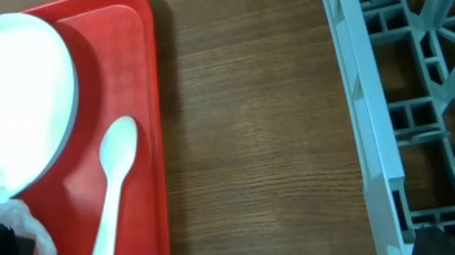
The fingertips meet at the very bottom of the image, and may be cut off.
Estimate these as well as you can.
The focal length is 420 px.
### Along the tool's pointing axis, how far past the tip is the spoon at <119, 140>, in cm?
22.6 cm

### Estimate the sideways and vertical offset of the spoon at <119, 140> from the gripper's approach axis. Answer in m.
0.077 m left, then 0.109 m down

